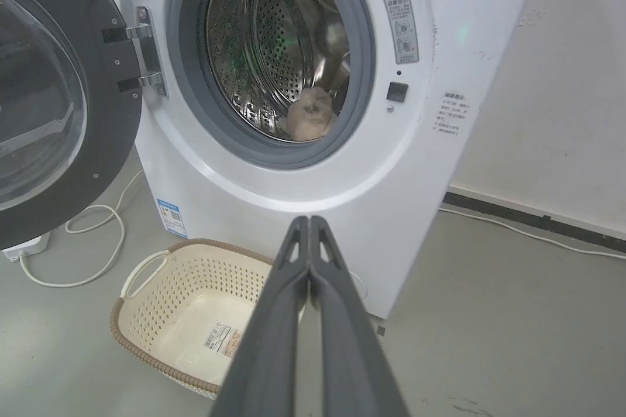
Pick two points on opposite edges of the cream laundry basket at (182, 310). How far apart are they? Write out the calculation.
Actual size ~ 25.0 cm
Edge pixels: (157, 369), (212, 241)
Apparent size = sqrt((212 - 157)**2 + (369 - 241)**2) = 139 px
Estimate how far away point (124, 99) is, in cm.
47.1
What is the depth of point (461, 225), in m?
0.900
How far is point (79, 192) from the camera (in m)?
0.472
